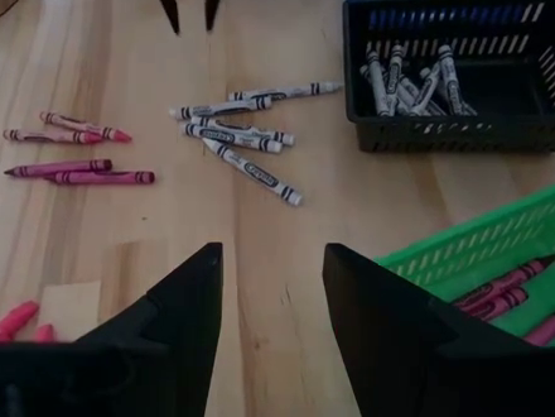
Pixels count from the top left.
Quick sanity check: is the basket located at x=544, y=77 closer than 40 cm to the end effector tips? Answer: yes
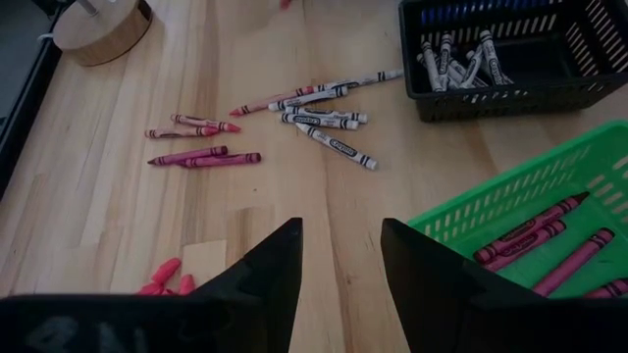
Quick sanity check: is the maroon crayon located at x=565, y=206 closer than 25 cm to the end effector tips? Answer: yes
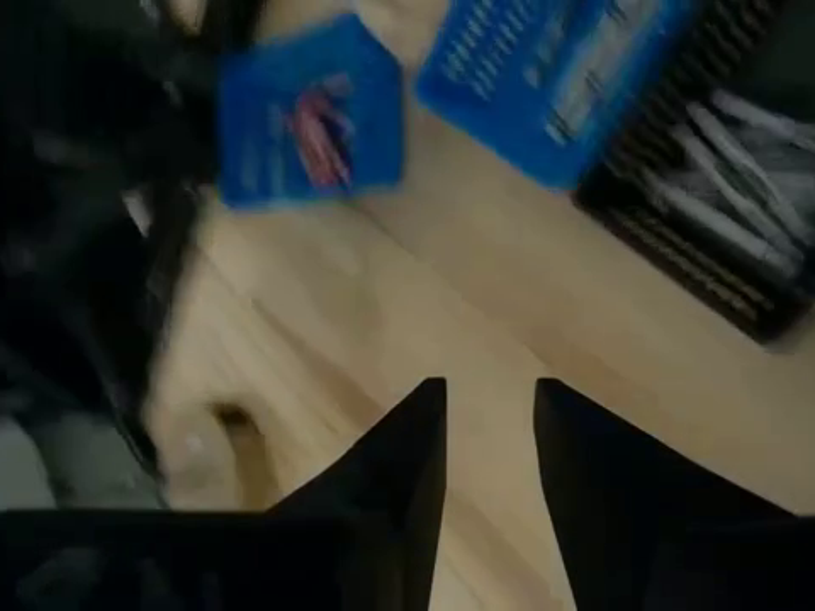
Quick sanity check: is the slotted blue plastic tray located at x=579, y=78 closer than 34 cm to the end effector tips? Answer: yes
